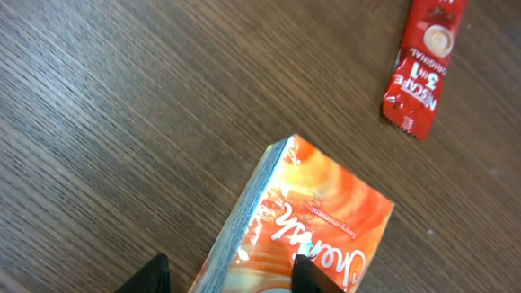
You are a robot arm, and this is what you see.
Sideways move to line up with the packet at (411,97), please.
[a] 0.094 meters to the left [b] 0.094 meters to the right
[b] 0.094 meters to the right
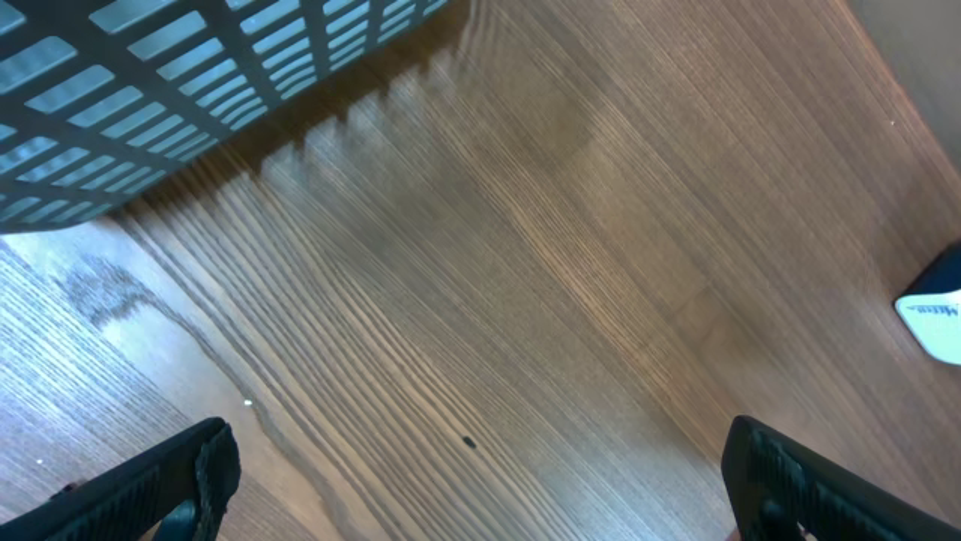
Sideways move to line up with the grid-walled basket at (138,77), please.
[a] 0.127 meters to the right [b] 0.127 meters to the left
[b] 0.127 meters to the left
